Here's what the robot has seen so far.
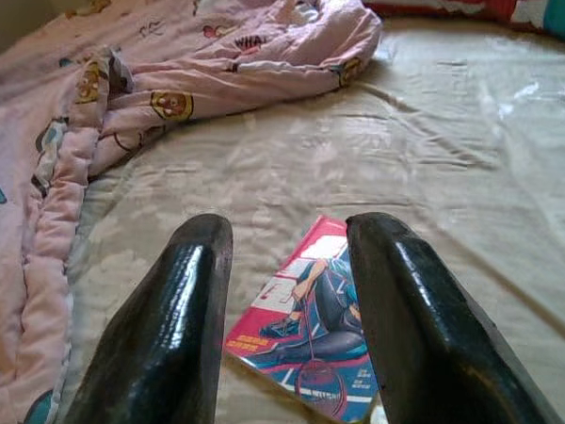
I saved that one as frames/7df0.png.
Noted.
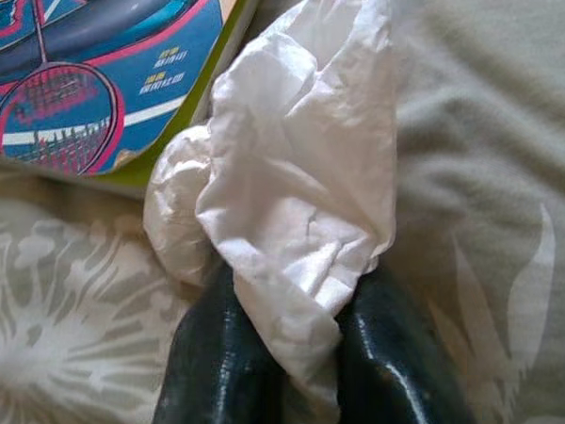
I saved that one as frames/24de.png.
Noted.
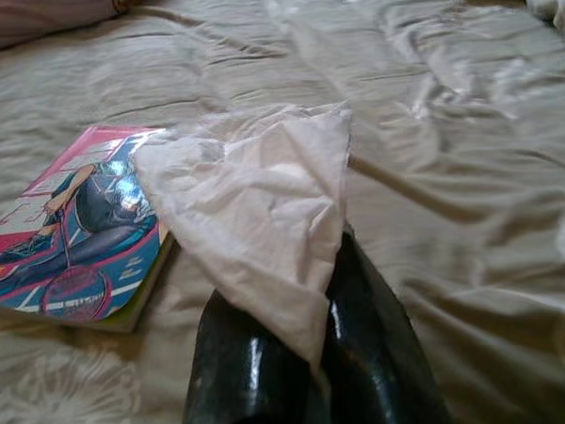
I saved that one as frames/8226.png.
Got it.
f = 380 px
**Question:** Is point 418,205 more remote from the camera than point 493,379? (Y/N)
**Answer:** Y.

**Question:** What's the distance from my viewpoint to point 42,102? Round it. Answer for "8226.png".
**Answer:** 18 inches.

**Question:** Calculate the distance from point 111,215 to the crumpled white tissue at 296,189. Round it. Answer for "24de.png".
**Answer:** 2 inches.

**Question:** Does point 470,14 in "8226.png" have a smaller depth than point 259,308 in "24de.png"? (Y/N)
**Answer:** N.

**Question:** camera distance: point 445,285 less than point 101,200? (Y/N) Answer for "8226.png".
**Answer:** Y.

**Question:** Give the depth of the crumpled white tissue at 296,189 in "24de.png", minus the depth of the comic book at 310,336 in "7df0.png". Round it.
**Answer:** -11 inches.

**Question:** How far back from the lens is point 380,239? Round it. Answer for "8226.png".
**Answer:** 11 inches.

